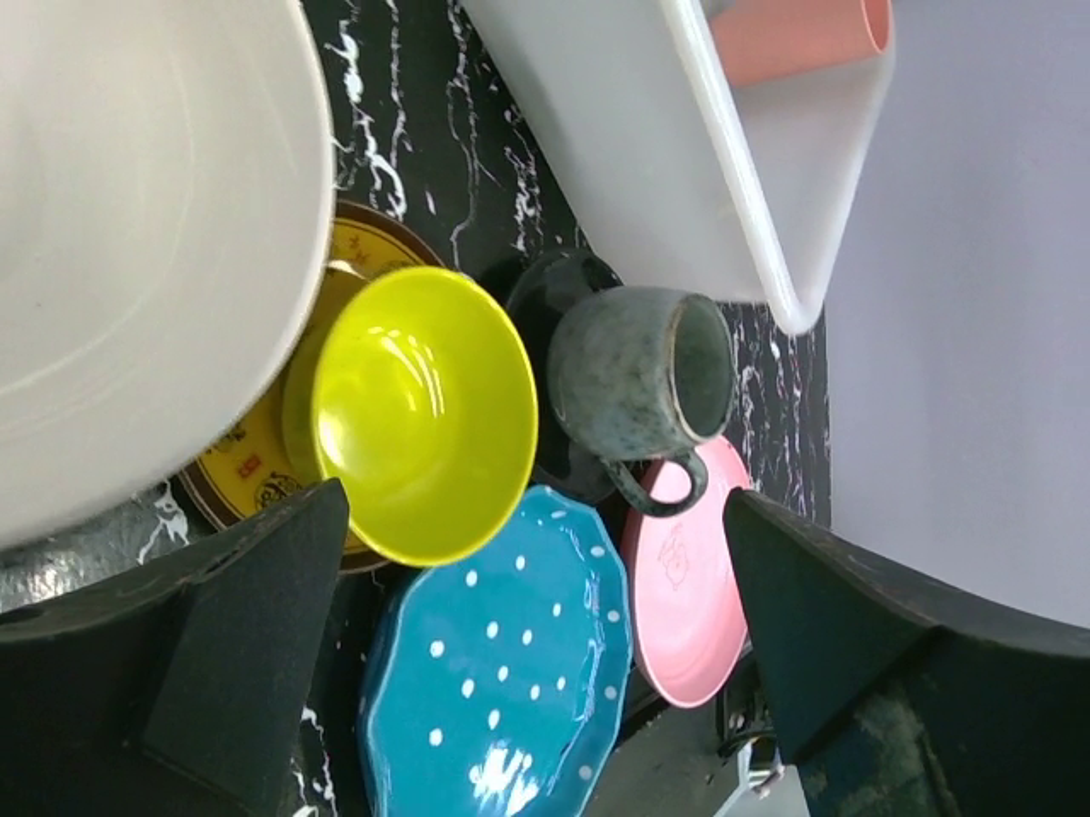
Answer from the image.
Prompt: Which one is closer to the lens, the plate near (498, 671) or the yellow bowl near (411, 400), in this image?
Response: yellow bowl

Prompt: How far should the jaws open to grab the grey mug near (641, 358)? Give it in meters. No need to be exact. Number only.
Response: 0.11

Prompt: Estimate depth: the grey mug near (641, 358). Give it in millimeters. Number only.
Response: 323

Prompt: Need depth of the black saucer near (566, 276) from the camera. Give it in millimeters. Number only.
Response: 377

